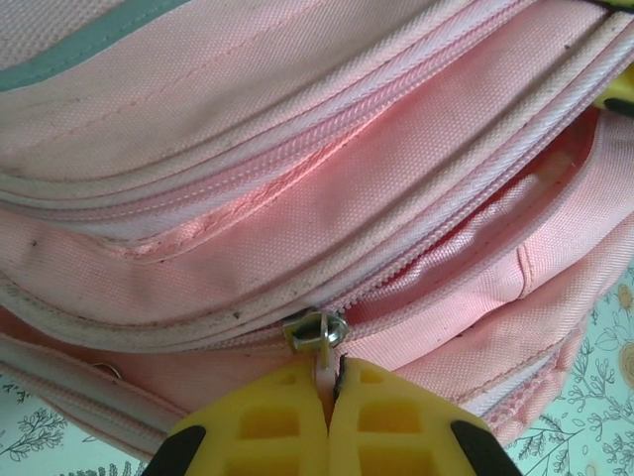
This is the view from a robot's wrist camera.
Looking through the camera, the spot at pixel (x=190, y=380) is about 0.10 m away.
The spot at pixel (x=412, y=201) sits 0.08 m from the camera.
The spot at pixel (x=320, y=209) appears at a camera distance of 0.09 m.
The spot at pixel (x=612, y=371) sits 0.29 m from the camera.
